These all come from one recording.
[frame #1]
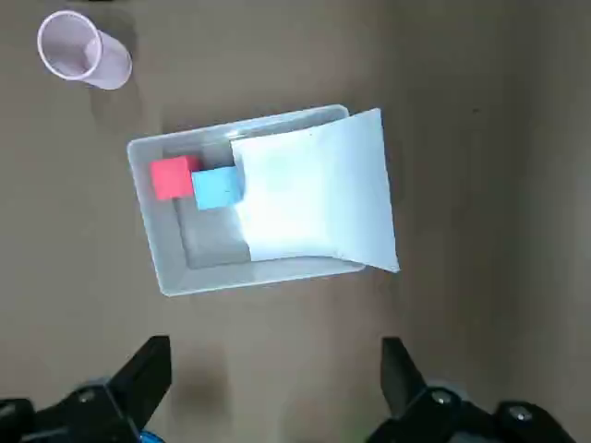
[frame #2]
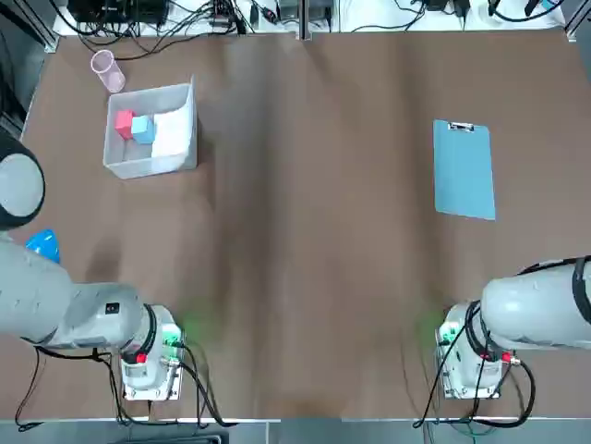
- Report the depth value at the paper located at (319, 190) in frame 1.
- It's 0.614 m away.
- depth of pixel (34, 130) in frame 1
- It's about 0.617 m away.
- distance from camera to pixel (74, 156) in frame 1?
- The depth is 0.622 m.
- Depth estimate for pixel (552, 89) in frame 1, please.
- Roughly 0.569 m from the viewpoint.
